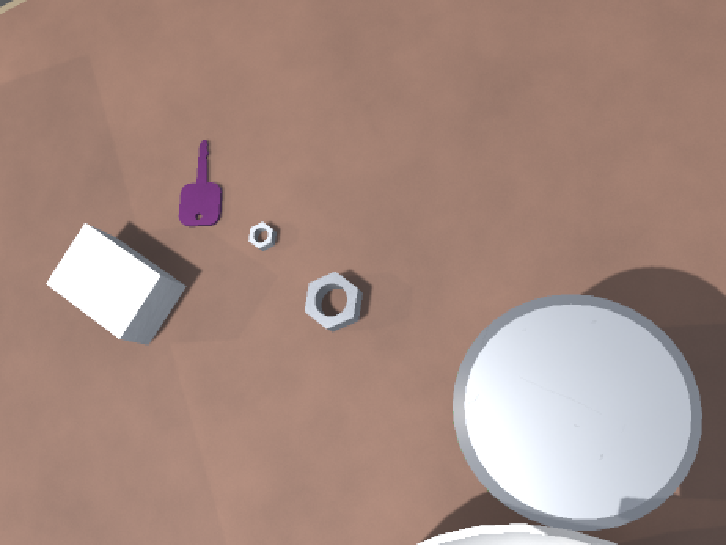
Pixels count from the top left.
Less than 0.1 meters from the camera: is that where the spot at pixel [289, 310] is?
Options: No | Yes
No
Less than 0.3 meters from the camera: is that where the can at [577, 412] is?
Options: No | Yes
Yes
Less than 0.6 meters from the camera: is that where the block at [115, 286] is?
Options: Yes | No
Yes
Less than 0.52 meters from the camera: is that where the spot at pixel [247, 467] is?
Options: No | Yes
Yes
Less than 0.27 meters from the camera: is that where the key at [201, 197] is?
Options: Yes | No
No
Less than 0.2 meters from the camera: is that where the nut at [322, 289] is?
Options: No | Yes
No
